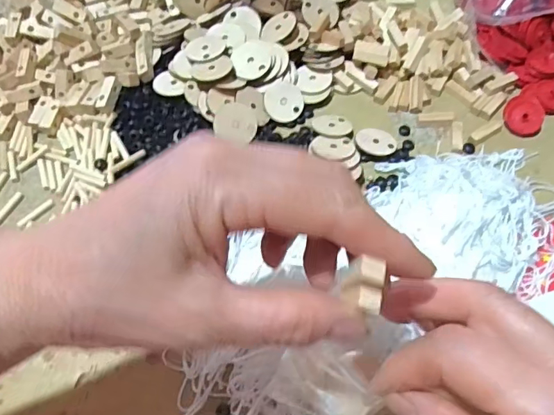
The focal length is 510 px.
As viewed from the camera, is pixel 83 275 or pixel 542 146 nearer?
pixel 83 275

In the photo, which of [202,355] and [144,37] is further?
[144,37]

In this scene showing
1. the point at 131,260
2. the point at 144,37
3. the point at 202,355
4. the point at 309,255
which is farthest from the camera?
the point at 144,37

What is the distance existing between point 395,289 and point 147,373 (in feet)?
0.622

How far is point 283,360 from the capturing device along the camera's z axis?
314 millimetres

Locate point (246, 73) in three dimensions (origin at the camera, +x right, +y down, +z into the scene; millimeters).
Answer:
(-26, -112, 425)

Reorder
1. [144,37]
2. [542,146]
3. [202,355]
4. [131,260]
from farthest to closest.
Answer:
[144,37], [542,146], [202,355], [131,260]

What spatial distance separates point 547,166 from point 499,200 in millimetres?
84

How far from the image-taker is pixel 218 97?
0.413 m

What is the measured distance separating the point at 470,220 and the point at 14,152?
361mm

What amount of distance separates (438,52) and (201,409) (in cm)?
35.0

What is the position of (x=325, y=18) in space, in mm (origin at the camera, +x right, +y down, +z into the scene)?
(44, -172, 457)

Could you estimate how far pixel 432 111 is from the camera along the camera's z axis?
43.8 centimetres

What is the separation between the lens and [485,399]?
0.163 meters

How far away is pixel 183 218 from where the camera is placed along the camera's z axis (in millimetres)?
156

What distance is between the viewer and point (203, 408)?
12.44 inches

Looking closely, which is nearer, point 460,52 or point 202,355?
point 202,355

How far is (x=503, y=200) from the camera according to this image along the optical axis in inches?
13.94

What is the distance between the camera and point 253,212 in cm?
16.0

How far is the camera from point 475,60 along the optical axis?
43.8 centimetres

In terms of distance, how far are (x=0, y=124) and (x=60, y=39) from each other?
9.0 cm

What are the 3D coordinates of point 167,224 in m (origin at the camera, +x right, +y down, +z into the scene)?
(-0.034, 0.005, 0.156)

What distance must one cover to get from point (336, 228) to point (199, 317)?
5.3 centimetres
